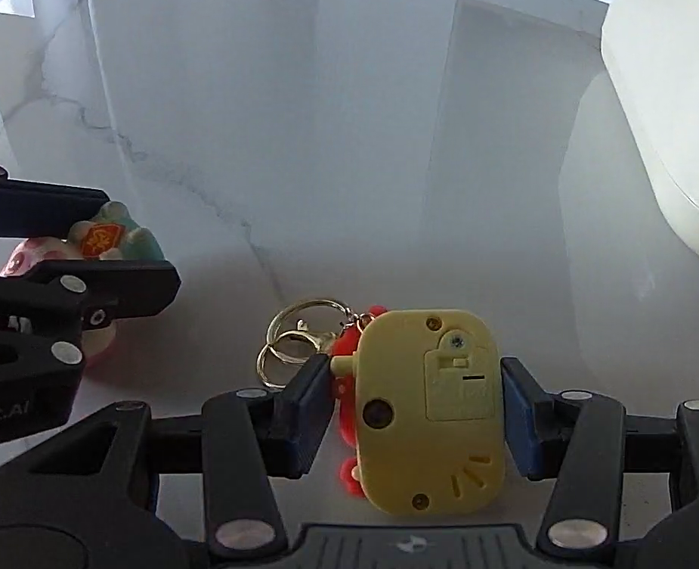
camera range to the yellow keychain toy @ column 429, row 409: 12.4 cm.
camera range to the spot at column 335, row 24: 36.5 cm.
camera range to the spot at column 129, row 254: 17.6 cm.
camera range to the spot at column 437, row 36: 35.7 cm.
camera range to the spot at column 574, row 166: 26.4 cm.
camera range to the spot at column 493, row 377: 12.5 cm.
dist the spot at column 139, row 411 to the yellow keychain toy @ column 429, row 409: 6.4 cm.
